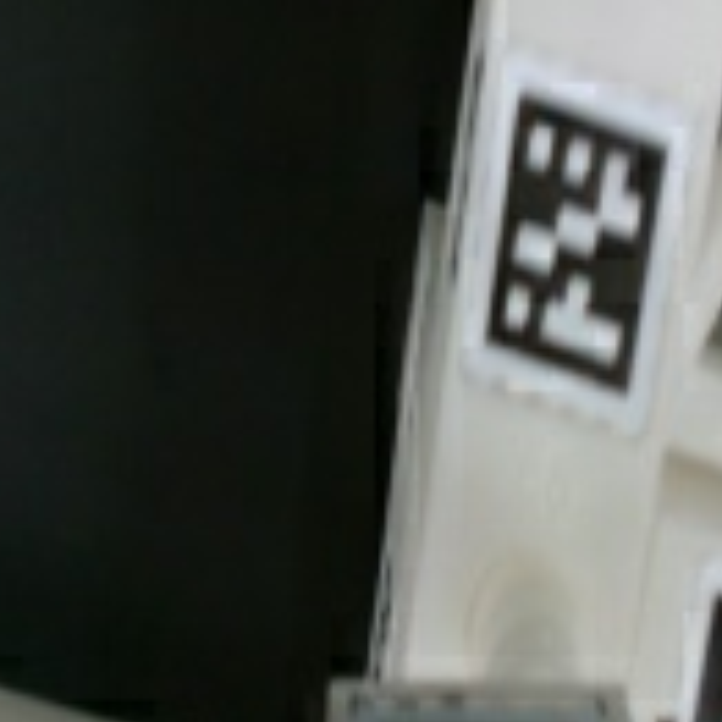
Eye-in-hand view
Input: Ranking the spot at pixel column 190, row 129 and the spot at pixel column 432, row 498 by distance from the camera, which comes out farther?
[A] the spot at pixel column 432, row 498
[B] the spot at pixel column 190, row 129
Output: [B]
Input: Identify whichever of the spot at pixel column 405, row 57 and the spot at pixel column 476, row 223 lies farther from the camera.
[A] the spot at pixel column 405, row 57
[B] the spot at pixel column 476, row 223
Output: [A]
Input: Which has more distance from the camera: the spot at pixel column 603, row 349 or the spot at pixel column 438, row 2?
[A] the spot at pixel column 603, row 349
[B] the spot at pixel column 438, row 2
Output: [B]
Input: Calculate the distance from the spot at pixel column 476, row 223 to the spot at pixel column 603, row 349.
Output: 0.019m
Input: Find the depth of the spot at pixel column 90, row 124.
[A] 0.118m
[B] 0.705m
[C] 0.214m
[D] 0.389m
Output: [C]
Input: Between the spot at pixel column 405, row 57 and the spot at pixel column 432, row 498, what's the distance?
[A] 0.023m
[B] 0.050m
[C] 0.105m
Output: [C]
